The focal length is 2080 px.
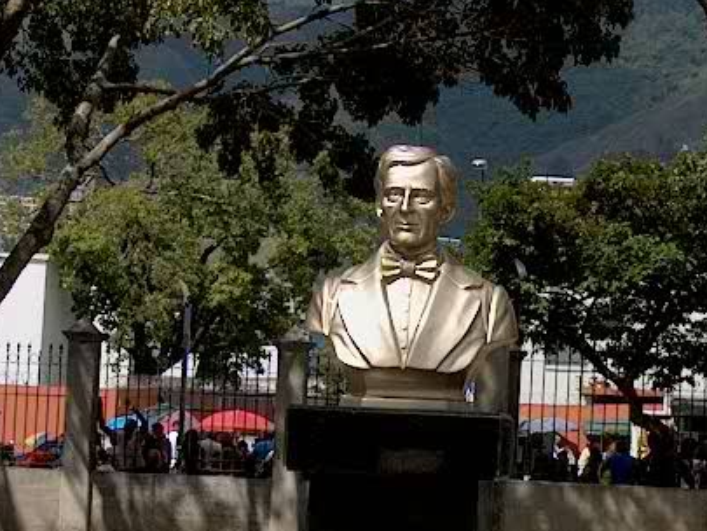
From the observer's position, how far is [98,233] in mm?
46727

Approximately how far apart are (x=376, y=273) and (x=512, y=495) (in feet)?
45.8

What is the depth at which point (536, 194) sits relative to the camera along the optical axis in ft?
139

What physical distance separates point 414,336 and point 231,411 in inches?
613

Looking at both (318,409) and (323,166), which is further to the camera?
(323,166)

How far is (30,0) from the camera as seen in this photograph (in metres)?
19.1

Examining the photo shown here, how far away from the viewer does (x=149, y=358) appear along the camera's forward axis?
49.0 m

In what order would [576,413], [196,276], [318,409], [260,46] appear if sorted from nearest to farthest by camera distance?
[318,409] → [260,46] → [576,413] → [196,276]

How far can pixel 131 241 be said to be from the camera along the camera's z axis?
156 feet

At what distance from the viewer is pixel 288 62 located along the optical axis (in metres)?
20.7

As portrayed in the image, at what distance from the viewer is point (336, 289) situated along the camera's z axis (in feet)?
25.9

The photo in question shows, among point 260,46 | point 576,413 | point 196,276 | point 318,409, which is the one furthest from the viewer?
point 196,276

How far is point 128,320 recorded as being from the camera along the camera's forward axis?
155 ft

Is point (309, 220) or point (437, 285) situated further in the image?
point (309, 220)

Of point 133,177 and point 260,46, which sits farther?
point 133,177

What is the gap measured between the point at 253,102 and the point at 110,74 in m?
1.52

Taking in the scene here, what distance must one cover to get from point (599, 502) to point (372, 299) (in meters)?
14.0

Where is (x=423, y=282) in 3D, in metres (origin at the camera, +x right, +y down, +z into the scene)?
(0.26, 0.06, 7.77)

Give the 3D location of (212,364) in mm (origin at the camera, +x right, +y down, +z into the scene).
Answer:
(-3082, 2151, 45451)

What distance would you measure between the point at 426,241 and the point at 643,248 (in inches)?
1296

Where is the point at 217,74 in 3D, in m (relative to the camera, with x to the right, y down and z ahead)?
(-1.29, -1.82, 19.81)

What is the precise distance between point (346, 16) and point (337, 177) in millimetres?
2103

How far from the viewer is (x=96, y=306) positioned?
4881 centimetres
